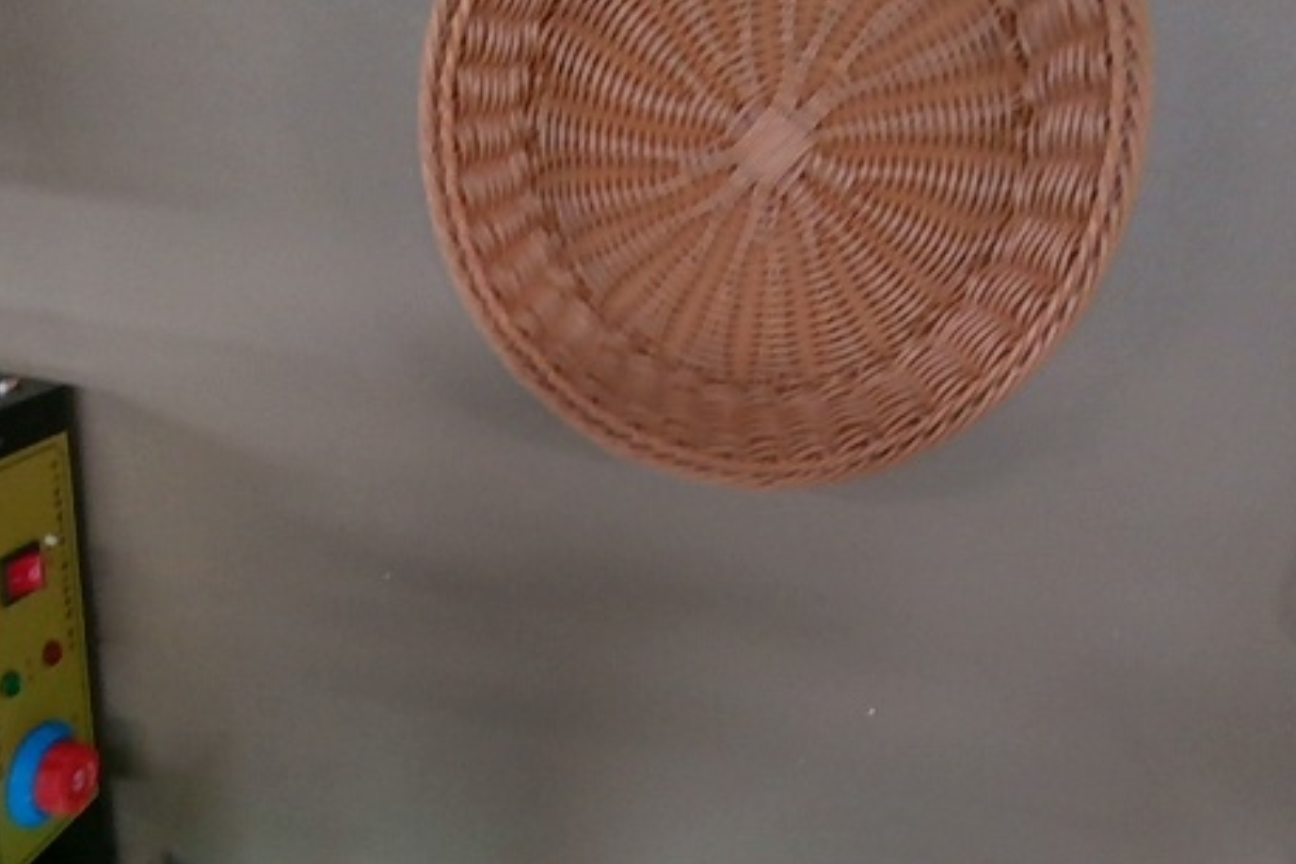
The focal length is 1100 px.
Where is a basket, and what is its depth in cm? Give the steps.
Pixel: (783, 170)
Endpoints: (430, 194), (1133, 194)
Size in pixels = 1133 - 430 = 703 px
Real size ~ 28.7 cm
Distance from the camera = focal length * real size / size in pixels = 1100 * 28.7 / 703 = 44.9 cm
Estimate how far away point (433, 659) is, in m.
0.622
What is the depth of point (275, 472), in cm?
58.6
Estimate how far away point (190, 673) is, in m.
0.643
